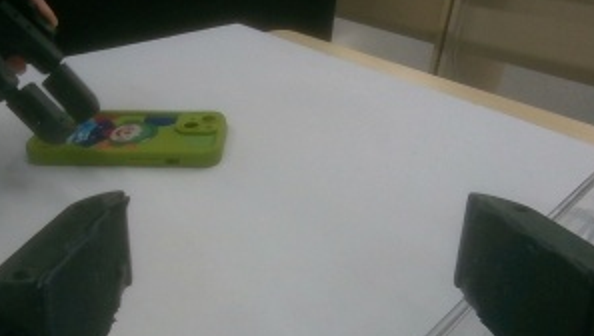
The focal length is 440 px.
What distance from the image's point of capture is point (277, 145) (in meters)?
0.360

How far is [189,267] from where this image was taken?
236 mm

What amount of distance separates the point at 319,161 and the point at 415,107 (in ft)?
0.490

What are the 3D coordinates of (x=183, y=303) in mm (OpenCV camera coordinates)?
(-58, 69, 214)

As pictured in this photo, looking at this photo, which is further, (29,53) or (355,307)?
(29,53)

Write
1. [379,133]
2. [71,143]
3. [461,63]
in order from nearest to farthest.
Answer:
[71,143] < [379,133] < [461,63]

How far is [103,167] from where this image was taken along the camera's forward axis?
31.4 centimetres

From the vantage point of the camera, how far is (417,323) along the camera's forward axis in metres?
0.216

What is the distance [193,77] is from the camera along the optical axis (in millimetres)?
478

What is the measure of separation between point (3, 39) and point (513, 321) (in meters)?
0.324

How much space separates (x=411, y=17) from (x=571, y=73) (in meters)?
0.627

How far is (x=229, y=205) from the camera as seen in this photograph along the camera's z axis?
0.942 feet

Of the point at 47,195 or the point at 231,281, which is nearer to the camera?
the point at 231,281

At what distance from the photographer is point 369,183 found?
320mm

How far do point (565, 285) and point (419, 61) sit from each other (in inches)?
78.08

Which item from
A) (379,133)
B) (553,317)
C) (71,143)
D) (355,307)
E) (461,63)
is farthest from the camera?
(461,63)

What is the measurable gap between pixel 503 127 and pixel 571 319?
374mm

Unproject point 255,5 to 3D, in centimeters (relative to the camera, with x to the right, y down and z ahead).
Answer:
(-13.7, -52.0, 140.3)

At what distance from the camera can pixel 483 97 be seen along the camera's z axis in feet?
1.708

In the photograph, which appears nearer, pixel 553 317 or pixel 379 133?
pixel 553 317

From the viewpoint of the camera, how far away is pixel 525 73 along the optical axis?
1638 millimetres

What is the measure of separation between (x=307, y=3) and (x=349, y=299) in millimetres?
1457

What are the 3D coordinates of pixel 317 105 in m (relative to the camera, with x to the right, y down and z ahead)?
(0.018, -0.061, 0.432)
